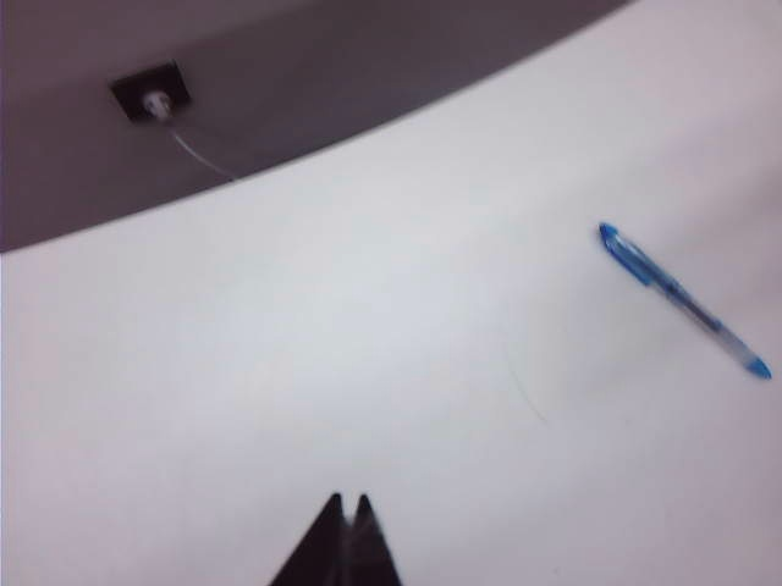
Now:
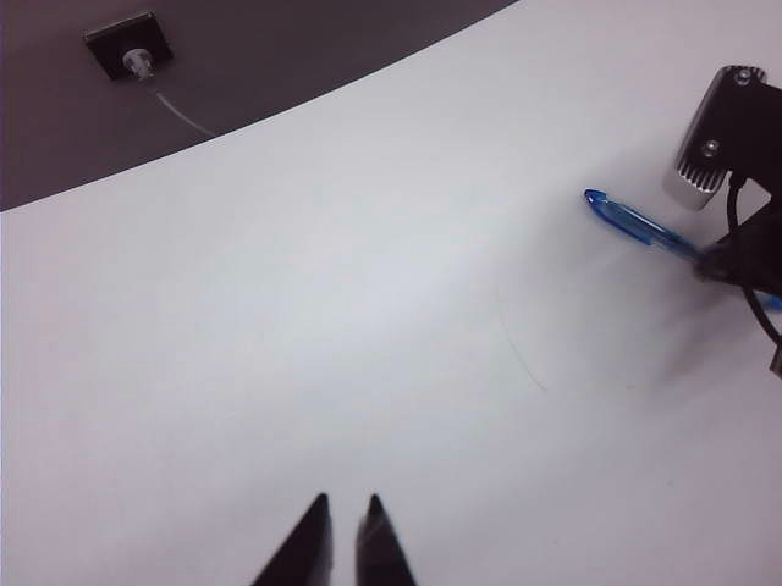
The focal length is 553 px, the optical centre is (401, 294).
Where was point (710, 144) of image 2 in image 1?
moved
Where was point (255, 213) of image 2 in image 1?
[276, 253]
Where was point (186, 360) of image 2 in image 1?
[207, 394]
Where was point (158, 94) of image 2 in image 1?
[174, 134]
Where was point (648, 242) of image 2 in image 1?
[649, 285]
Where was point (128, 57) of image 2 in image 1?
[149, 101]
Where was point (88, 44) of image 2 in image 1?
[111, 89]
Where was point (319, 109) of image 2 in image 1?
[337, 157]
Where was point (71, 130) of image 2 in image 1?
[90, 168]
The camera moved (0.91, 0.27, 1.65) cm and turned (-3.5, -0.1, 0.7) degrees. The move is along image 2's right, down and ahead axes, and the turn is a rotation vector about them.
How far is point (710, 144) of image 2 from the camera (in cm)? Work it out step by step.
Match in image 1: it moved, so can't triangulate
Depth ≈ 25.4 cm
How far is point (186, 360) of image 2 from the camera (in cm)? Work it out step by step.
Match in image 1: (207, 394)
Lens distortion: small
Corrected for the turn = (207, 394) rotated by (3.5, 0.1, -0.7) degrees = (211, 362)
Parallax in x = 211 - 186 = 25 px
Pixels from centre = 211 - 401 = -190 px
Depth = (focal length * move right - pixels from centre * move ahead) / parallax = (553 * 0.91 - (-190) * 1.65) / 25 = (503.23 - (-313.5)) / 25 = 816.73 / 25 = 32.7 cm
